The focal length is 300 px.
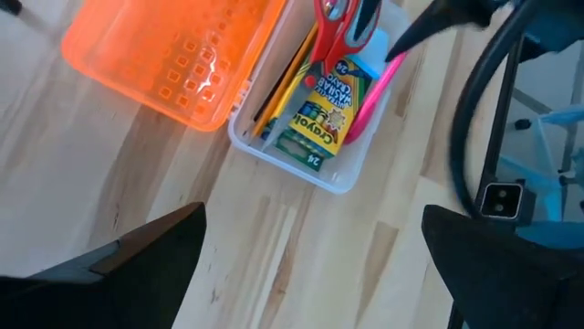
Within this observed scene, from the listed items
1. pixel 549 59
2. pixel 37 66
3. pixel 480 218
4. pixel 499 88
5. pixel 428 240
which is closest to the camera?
pixel 428 240

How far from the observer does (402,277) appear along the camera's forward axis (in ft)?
1.116

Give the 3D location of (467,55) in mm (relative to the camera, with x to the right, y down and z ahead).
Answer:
(239, -154, 403)

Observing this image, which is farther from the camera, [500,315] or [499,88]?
[499,88]

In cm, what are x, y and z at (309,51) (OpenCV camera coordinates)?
(1.6, -11.7, 29.8)

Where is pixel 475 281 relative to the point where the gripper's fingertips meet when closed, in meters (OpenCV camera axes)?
(0.040, 0.013, -0.028)

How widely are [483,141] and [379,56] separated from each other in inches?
7.87

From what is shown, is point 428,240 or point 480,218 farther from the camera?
point 480,218

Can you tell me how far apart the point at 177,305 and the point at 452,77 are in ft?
1.385

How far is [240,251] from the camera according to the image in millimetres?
286

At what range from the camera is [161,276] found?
0.252 ft

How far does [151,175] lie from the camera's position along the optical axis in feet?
0.877

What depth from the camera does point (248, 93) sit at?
0.873 ft

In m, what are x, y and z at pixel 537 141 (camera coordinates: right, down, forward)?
(1.355, -0.145, 1.630)

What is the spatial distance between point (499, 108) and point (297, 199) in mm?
325

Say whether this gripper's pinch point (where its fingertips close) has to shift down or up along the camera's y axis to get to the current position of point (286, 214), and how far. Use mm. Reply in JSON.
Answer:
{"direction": "down", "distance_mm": 29}

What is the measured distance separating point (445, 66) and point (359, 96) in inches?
6.53

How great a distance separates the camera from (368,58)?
0.311 m

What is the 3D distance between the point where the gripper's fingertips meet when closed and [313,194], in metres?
0.206

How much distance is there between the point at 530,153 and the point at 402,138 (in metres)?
1.829

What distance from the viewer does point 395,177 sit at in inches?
13.73

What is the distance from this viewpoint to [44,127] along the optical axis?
0.245 m

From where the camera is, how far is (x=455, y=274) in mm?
90

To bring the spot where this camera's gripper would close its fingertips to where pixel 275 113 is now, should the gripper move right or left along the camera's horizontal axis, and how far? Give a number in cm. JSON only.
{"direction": "left", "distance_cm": 2.8}

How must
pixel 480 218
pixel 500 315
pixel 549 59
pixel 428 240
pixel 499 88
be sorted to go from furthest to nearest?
1. pixel 549 59
2. pixel 499 88
3. pixel 480 218
4. pixel 428 240
5. pixel 500 315

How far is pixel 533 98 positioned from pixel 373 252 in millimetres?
2032

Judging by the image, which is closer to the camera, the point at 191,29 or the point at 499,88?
the point at 191,29
